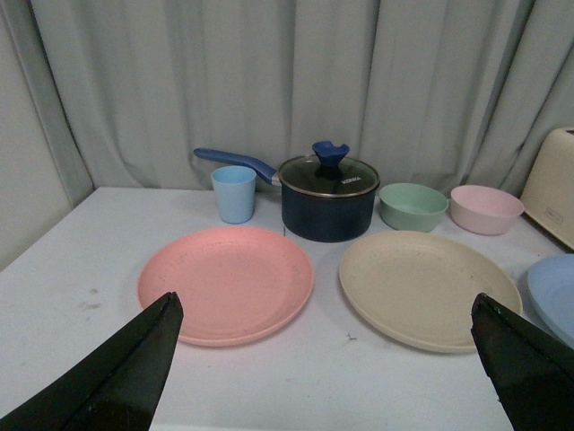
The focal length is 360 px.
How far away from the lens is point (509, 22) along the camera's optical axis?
1.762 feet

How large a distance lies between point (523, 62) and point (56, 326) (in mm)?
772

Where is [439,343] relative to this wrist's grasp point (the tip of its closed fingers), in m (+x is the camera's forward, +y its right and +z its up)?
(0.284, 0.156, -0.111)

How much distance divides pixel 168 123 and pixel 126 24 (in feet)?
0.528

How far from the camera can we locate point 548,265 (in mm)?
508

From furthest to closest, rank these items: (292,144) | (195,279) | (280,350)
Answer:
(292,144), (195,279), (280,350)

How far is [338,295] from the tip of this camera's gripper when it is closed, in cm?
38.8

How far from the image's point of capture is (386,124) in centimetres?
62.7

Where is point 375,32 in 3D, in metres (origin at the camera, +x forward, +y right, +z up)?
(0.550, 0.137, 0.291)

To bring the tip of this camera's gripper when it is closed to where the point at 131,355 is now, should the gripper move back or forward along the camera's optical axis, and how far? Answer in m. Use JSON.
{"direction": "back", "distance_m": 0.027}

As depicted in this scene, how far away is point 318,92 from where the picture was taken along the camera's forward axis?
0.602 m

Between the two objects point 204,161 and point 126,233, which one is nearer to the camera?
point 126,233

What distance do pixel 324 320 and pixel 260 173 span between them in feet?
0.962

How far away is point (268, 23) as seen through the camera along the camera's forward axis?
549mm

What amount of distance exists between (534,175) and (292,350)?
55.1 centimetres

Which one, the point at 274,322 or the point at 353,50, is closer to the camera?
the point at 274,322

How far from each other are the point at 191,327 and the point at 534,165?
0.646m

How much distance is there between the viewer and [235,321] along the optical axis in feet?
1.419

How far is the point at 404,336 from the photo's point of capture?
1.268 ft

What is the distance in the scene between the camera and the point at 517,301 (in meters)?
0.425

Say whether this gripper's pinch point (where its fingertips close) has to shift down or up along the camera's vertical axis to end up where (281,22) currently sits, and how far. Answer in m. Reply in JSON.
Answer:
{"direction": "up", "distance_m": 0.327}

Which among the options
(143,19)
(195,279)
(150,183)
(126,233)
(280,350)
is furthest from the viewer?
(150,183)

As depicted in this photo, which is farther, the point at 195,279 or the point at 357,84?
the point at 357,84

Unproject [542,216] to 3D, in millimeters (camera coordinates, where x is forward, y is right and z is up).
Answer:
(620, 447, 7)

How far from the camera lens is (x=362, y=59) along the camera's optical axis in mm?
571

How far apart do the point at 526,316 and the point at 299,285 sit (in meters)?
0.288

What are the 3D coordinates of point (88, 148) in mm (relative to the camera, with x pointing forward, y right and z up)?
(678, -379, 138)
